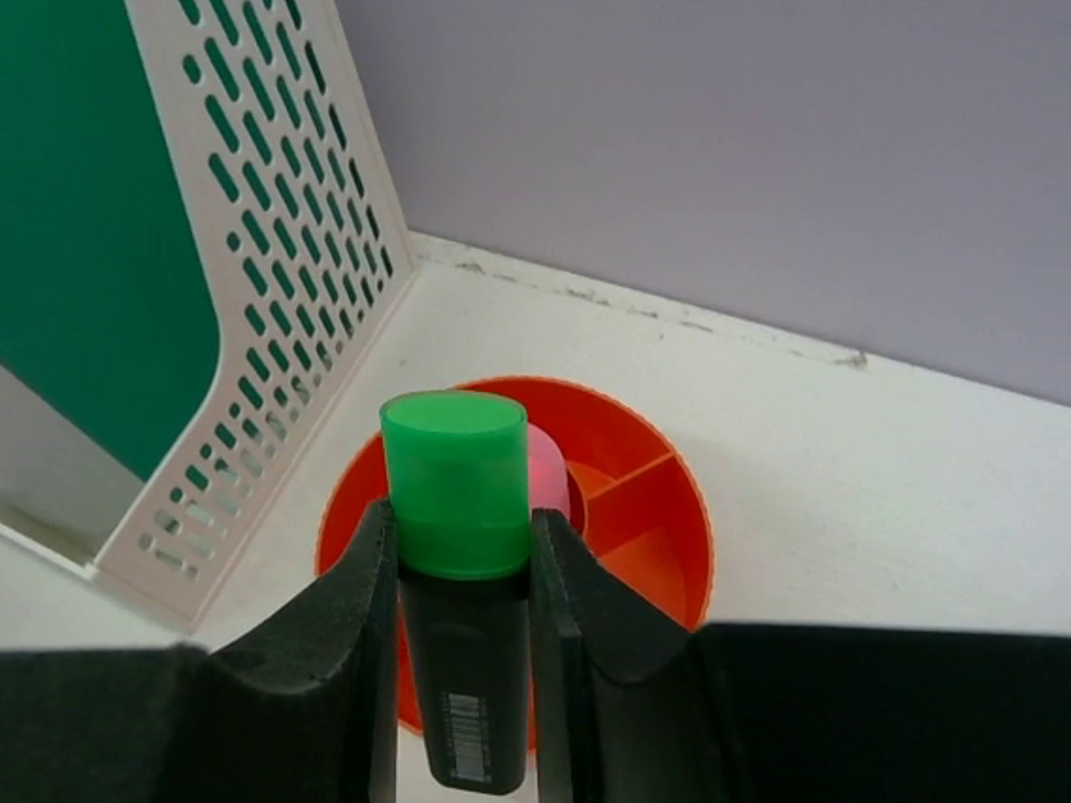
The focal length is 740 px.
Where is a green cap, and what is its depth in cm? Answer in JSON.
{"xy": [453, 443], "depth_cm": 12.5}
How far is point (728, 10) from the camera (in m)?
0.283
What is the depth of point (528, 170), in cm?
40.3
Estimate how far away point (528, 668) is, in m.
0.149
